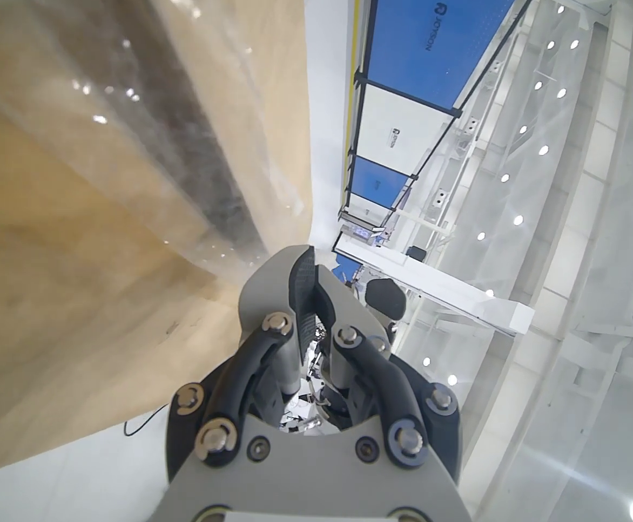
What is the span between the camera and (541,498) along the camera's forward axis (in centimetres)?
513.4

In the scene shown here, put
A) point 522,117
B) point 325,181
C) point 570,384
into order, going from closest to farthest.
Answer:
point 325,181
point 570,384
point 522,117

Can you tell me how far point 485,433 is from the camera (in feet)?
21.30

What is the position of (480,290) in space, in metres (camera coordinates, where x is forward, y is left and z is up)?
(7.203, -4.618, -0.825)

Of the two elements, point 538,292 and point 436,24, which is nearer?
point 436,24

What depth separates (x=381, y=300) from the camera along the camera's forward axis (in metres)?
0.33

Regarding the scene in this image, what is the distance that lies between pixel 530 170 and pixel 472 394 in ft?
22.94

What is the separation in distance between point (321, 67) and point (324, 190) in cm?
203.2

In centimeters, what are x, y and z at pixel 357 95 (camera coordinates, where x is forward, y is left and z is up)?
(298.0, -46.8, 191.1)

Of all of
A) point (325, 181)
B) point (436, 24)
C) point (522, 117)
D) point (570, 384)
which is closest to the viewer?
point (436, 24)

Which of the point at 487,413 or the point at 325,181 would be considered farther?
the point at 487,413

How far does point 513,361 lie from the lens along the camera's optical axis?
6.62 m

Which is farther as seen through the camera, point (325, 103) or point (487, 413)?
point (487, 413)

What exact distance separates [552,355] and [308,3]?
9175mm

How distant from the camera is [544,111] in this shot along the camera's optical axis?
24.783 ft

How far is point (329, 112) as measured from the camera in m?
2.51

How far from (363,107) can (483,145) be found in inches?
287.65

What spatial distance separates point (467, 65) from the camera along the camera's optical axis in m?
2.06

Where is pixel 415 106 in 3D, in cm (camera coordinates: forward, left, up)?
(272.7, -104.1, 163.9)

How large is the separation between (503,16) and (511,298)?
7779 millimetres

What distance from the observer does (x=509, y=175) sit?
8162 millimetres

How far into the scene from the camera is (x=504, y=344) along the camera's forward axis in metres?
7.17

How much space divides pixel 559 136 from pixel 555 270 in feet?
12.87
